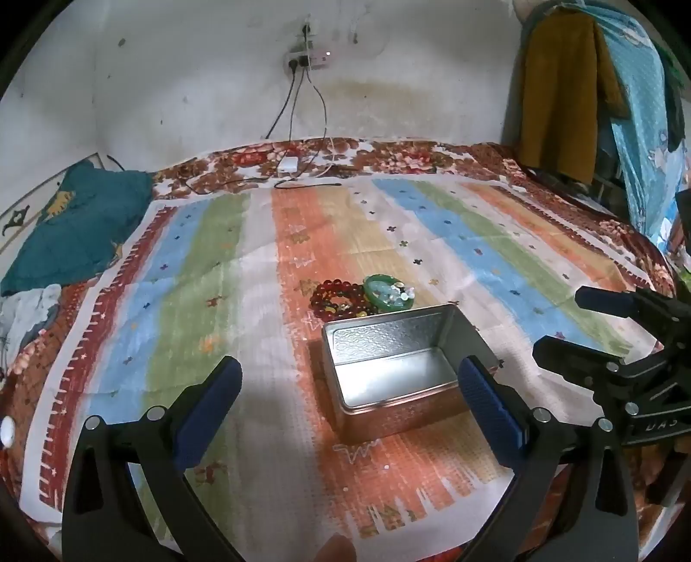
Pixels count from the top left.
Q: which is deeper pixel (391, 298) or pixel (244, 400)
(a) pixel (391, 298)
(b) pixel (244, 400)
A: (a) pixel (391, 298)
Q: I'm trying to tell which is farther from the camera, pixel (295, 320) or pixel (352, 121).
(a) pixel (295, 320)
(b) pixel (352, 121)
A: (b) pixel (352, 121)
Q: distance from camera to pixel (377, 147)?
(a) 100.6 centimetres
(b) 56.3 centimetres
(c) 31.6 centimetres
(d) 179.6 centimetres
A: (a) 100.6 centimetres
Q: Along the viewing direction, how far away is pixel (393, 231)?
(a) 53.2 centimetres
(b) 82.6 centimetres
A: (a) 53.2 centimetres
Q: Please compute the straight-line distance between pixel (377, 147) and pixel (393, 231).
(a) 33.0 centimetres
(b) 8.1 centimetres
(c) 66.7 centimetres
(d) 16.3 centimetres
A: (c) 66.7 centimetres
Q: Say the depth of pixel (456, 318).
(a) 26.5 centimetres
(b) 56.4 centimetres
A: (a) 26.5 centimetres
